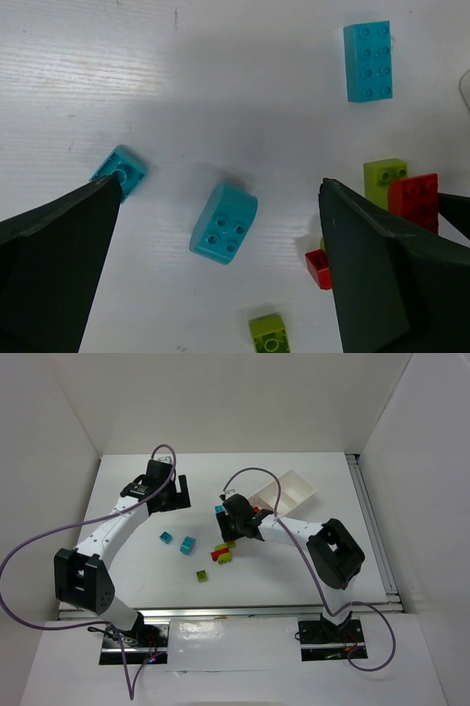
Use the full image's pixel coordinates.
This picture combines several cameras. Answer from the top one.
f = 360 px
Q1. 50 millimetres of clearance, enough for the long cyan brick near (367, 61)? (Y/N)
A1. Y

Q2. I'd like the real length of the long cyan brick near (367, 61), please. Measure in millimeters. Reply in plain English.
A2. Somewhere around 61 millimetres.

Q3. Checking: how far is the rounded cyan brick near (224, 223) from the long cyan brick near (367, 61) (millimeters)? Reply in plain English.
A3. It comes to 173 millimetres.

